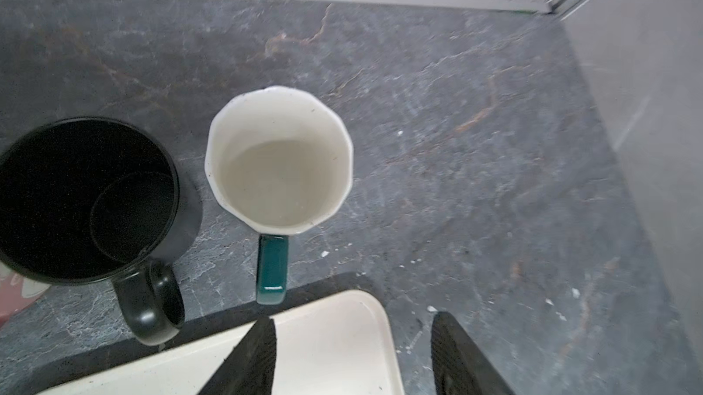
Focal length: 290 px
Q1. OK, so which way does the broad handle located at 147,289 need to be slid to line up with the gripper, left or right in this view? Answer in JSON.
A1. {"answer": "right"}

Q2. With a reach of 0.6 m from the fingertips, would the gripper be unable to touch the black mug located at 91,205 without moving the arm? Answer in JSON.
A2. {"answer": false}

Q3. To reach the broad handle located at 147,289 in this image, which way should the black mug located at 91,205 go vertically? Answer in JSON.
A3. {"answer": "down"}

Q4. gripper goes 0.07 m forward, fingertips past the broad handle located at 147,289? Answer in JSON.
A4. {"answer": true}

